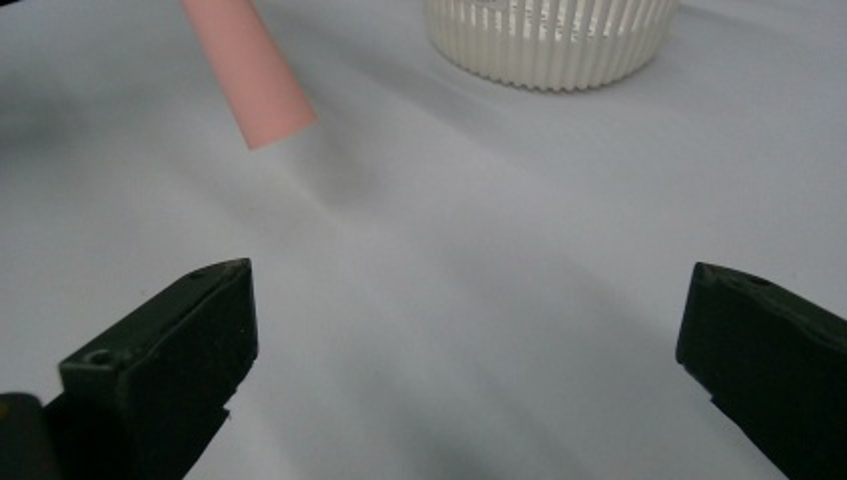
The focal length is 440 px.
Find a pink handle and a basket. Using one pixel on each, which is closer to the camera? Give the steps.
Pink handle: pixel (266, 97), depth ~ 16.3 cm
Basket: pixel (536, 45), depth ~ 22.3 cm
Depths: 16.3 < 22.3
Closer to the camera: pink handle
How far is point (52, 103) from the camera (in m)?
0.297
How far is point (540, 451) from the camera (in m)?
0.130
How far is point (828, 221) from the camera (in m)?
0.171
